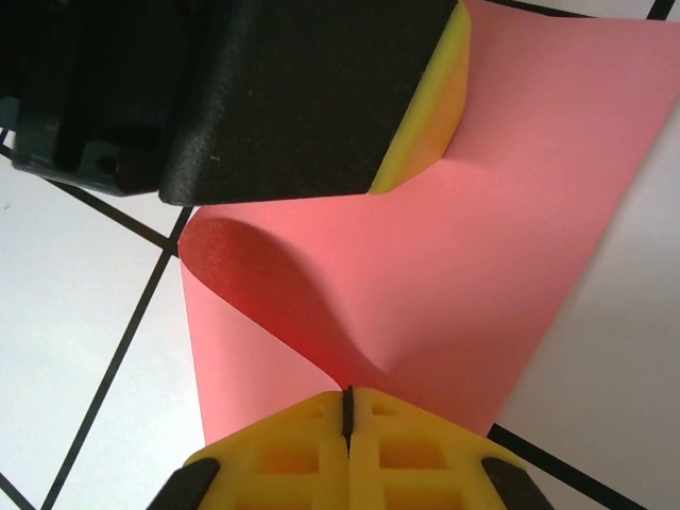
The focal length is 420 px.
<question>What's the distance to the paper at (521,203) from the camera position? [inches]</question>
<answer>~4.0 in</answer>
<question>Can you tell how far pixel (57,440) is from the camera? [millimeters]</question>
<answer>~139 mm</answer>
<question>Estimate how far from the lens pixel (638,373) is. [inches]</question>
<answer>~3.6 in</answer>
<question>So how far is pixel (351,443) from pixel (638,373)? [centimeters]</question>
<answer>~6.8 cm</answer>
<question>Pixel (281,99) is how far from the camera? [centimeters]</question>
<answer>~6.4 cm</answer>
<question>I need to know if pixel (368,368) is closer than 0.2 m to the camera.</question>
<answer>yep</answer>
